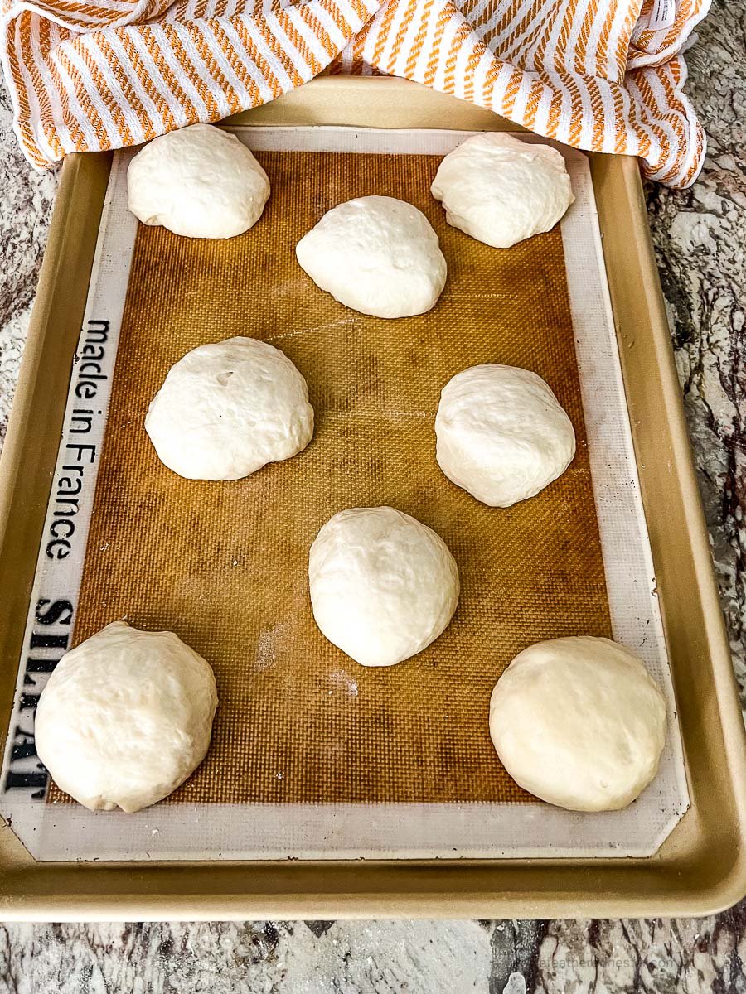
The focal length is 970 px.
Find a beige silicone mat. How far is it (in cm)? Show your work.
Pixel: (343, 465)
Edges: (328, 157), (348, 798)
Size in the image = sqrt((348 - 328)^2 + (798 - 157)^2) = 641 px
Actual size ≈ 32.4 cm
Distance = focal length * actual size / size in the image = 970 * 32.4 / 641 = 49.0 cm
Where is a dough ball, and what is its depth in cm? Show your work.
Pixel: (126, 716)
Edges: (66, 792), (182, 643)
Size in the image = sqrt((182 - 66)^2 + (792 - 643)^2) = 189 px
Actual size ≈ 8.3 cm
Distance = focal length * actual size / size in the image = 970 * 8.3 / 189 = 42.6 cm
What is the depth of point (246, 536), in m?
0.484
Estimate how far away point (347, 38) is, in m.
0.549
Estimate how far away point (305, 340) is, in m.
0.531
